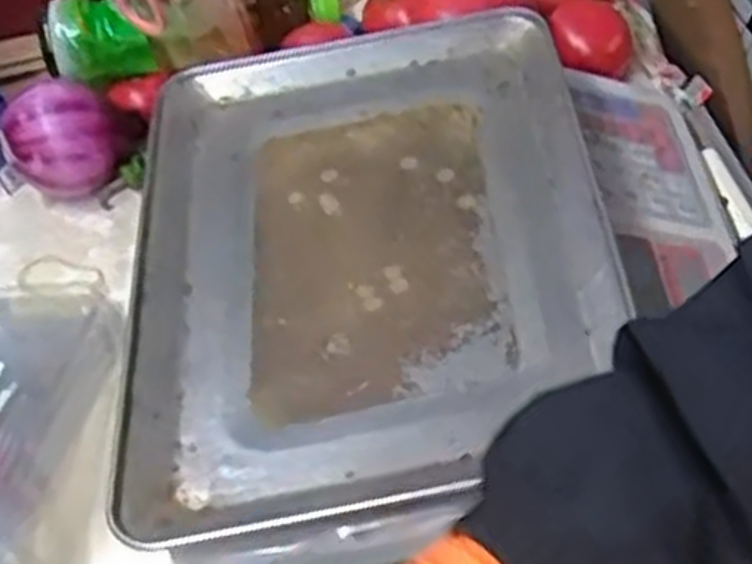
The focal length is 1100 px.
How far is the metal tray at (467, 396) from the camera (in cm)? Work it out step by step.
Opposite edges: (372, 33), (372, 509)
Actual size: about 24.9 cm
Size in the image = 509 - 33 = 476 px
Distance from the camera = focal length * actual size / size in the image = 1100 * 24.9 / 476 = 57.5 cm
